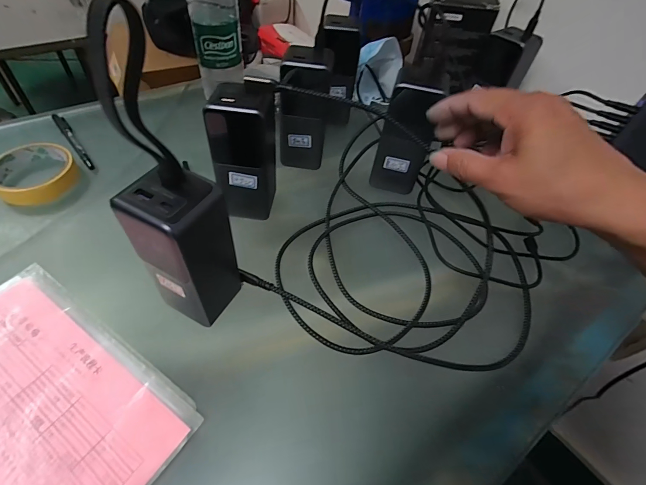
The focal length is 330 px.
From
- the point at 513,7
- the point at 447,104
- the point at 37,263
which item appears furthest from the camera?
the point at 513,7

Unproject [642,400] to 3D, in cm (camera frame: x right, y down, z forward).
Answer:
(52.9, 26.3, 57.5)

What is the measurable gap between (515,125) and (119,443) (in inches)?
13.55

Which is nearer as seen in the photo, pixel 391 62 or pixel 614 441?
pixel 391 62

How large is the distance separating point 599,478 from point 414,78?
2.886 feet

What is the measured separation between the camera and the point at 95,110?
18.13 inches

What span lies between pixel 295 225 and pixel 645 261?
321 mm

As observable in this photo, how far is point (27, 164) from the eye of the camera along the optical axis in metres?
0.380

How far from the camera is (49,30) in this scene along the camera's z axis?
35.93 inches

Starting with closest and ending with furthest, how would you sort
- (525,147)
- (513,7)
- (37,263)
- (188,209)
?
(188,209)
(525,147)
(37,263)
(513,7)

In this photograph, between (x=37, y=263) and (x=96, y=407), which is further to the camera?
(x=37, y=263)

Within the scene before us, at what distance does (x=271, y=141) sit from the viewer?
0.336 meters

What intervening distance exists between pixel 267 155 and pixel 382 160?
0.446 ft

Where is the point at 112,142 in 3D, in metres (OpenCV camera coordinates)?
(-0.284, -0.135, 0.426)

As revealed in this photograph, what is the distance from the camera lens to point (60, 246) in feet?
1.048

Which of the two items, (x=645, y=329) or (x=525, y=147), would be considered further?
(x=645, y=329)

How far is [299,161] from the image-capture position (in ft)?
1.374

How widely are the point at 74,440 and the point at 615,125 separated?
57.2 centimetres

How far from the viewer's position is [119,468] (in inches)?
8.09

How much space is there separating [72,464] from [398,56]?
609 millimetres

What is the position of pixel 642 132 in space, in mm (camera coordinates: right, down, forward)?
(332, -115, 361)

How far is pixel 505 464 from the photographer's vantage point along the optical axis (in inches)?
9.83

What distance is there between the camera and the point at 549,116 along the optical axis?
0.720 feet
